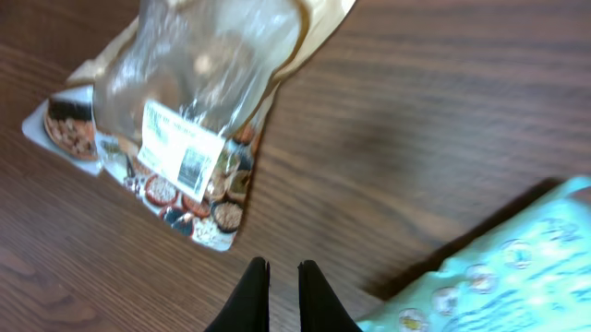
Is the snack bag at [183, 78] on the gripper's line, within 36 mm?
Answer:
no
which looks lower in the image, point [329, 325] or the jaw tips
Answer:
point [329, 325]
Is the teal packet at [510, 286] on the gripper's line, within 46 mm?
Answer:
no
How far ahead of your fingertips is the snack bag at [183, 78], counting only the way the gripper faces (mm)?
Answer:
96 mm
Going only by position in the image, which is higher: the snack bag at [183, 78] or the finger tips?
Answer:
the snack bag at [183, 78]
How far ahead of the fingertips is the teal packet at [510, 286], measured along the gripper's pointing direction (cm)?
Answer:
2.4 cm
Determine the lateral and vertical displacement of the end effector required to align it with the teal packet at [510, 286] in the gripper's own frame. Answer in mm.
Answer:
95 mm to the right, then 31 mm down
